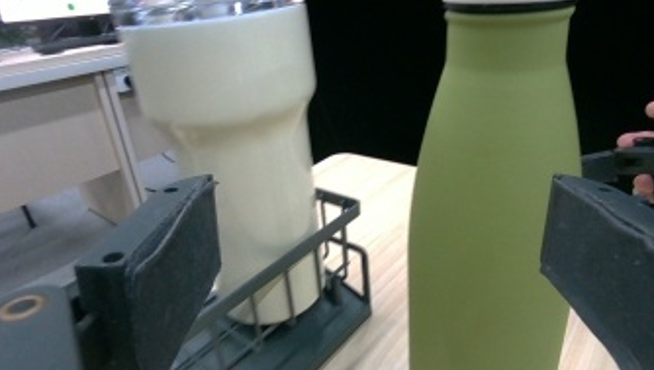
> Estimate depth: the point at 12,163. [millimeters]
1325 millimetres
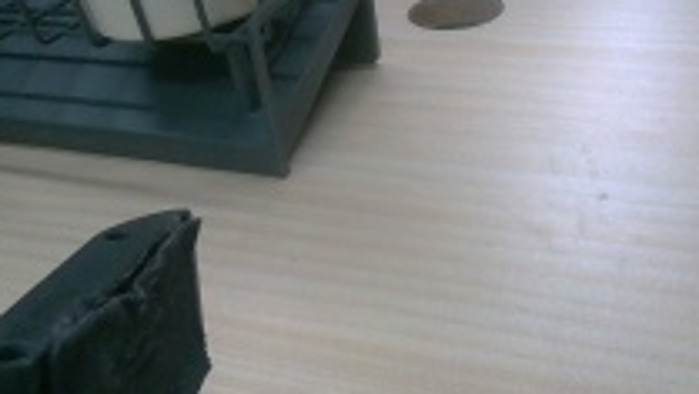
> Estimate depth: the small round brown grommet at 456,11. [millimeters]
376 millimetres
